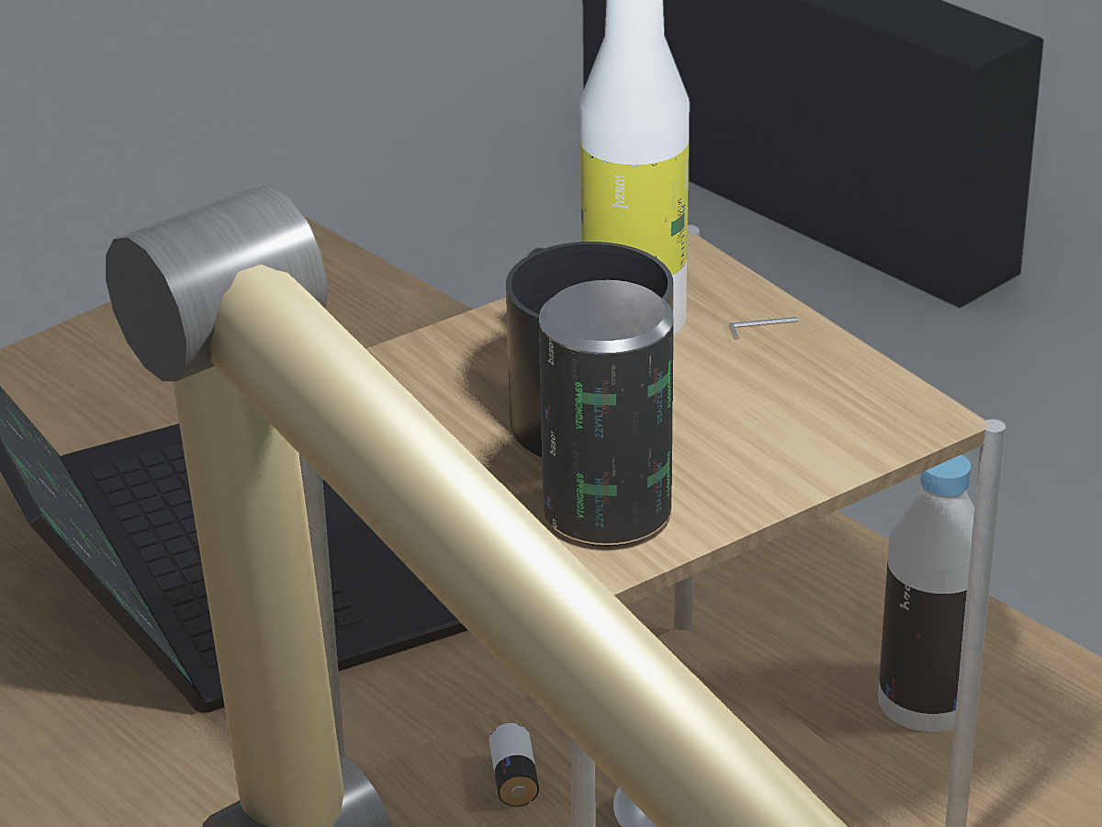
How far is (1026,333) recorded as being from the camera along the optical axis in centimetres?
374.9

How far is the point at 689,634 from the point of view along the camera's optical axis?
1699 mm

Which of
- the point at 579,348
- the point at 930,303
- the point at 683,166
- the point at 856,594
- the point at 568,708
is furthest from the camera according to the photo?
the point at 930,303

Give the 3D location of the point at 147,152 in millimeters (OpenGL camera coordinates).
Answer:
(-691, 446, -4289)

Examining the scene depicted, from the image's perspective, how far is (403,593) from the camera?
173.9 cm

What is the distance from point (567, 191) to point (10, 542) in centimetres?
241.0

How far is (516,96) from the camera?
4.444m

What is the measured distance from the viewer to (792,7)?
3.822 m

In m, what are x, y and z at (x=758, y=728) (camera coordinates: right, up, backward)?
(0.134, -0.203, -1.617)

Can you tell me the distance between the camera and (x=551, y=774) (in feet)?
5.194

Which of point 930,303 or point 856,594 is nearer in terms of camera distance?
point 856,594

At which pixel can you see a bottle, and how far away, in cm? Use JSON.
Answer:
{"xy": [927, 601], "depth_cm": 156.9}

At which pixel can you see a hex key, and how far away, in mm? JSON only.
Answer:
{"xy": [759, 322], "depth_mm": 1442}

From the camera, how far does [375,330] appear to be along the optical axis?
80.94 inches

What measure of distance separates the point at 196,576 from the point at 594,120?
0.552m

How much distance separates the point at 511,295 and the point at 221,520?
22.9 centimetres

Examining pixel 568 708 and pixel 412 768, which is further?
pixel 412 768

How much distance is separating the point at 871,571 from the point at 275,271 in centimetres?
77.7

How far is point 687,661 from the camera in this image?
5.495 feet
